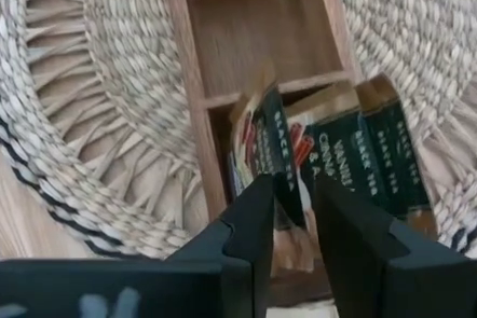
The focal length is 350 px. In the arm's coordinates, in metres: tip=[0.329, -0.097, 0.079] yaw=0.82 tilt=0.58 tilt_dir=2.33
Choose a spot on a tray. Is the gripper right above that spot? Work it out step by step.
Tray: at (189, 92)
Going straight down, the gripper lands at: (290, 186)
Gap right in the picture ≈ -0.040 m
Gap up in the picture ≈ 0.042 m
Picture right, in the arm's axes = (cos(yaw), sin(yaw)) = (cos(0.82), sin(0.82)) = (0.682, 0.731)
Picture up, in the arm's axes = (-sin(yaw), cos(yaw)) = (-0.731, 0.682)
Move = gap right × picture right + gap up × picture up = -0.040 × (0.682, 0.731) + 0.042 × (-0.731, 0.682) = (-0.058, -0.001) m
New position = tip + move = (0.329, -0.097) + (-0.058, -0.001) = (0.271, -0.098) m
Length of the move = √((-0.058)² + (-0.001)²) = 0.058 m
Lined up (within 0.02 m)? 0.058 ≥ 0.02, so no
